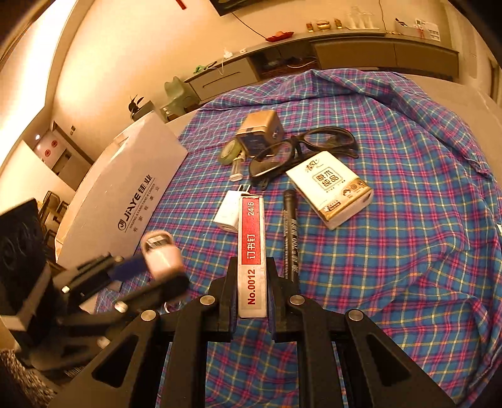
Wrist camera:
Estimate depth: the red staple box. [m]
approximately 0.10 m
